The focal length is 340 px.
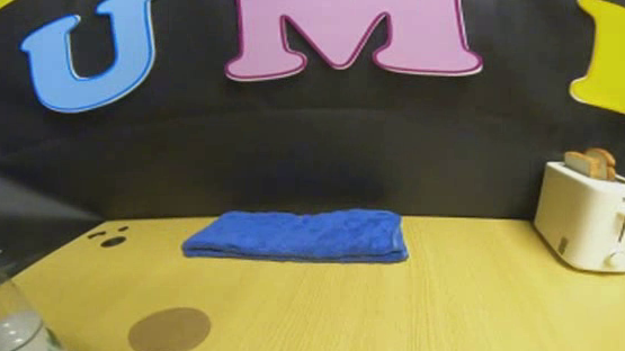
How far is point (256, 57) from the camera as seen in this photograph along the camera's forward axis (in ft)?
1.590

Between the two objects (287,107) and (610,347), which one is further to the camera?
(287,107)

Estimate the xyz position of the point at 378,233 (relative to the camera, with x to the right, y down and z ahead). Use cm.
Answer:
(10.1, 9.9, 51.0)

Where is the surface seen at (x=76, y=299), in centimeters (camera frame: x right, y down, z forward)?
(-36.7, 17.1, 38.9)

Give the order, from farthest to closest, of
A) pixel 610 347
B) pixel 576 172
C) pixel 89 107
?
pixel 89 107
pixel 576 172
pixel 610 347

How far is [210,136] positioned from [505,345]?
554mm

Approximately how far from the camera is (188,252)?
1.645ft

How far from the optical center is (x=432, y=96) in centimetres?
49.1

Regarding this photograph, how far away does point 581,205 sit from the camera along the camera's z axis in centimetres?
37.5

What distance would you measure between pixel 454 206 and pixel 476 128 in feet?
0.584

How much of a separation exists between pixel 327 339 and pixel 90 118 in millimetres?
635

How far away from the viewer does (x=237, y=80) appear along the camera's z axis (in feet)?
1.675

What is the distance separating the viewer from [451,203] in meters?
0.585

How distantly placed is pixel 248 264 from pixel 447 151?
1.234ft

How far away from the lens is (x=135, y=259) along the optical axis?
496 millimetres

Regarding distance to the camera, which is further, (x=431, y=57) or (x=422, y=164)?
(x=422, y=164)

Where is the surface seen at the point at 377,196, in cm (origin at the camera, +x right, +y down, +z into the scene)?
(11.4, 4.0, 59.8)

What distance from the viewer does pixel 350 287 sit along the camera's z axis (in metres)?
0.396

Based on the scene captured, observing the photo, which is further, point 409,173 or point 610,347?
point 409,173

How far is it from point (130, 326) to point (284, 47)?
47.1 cm

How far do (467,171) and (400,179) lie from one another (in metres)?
0.121

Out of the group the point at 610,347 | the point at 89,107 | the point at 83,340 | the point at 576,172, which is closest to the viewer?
the point at 610,347

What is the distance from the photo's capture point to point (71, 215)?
68.2 centimetres
